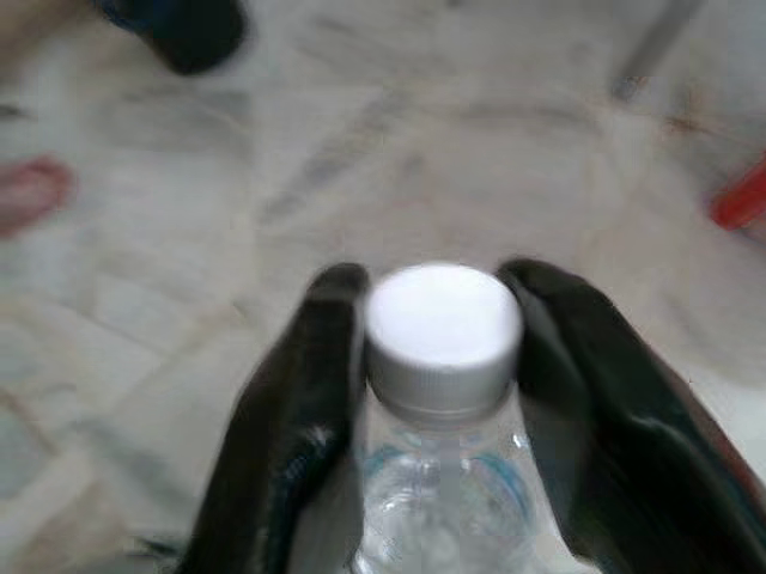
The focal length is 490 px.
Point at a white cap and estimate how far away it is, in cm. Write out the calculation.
Position in the image: (444, 316)
Edges: (444, 263), (444, 426)
Apparent size = 426 - 263 = 163 px
Actual size ≈ 2.9 cm
Distance from the camera = focal length * actual size / apparent size = 490 * 2.9 / 163 = 8.7 cm
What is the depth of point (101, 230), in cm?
96.7
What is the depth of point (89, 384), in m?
0.861
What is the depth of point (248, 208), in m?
0.917
